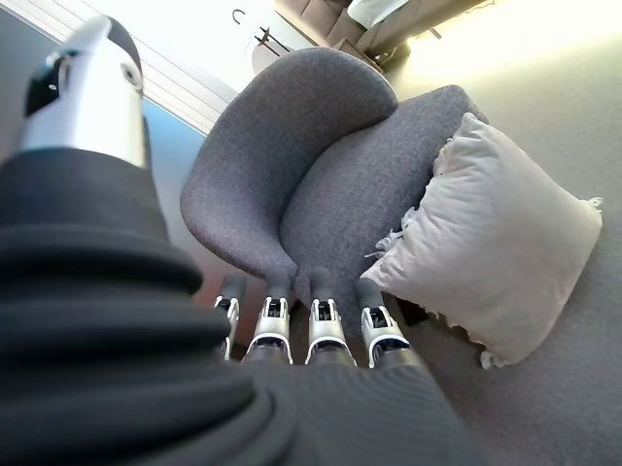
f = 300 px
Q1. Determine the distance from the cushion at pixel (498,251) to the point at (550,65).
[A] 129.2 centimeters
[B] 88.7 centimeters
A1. B

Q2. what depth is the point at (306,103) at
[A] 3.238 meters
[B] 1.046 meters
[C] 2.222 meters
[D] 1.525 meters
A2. B

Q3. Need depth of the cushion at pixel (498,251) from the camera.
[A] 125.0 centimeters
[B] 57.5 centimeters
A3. B

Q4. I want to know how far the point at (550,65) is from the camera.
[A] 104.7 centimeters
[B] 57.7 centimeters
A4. A

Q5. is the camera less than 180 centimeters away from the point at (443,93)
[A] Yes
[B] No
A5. A

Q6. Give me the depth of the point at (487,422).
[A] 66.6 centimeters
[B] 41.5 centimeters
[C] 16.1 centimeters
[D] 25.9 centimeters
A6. A

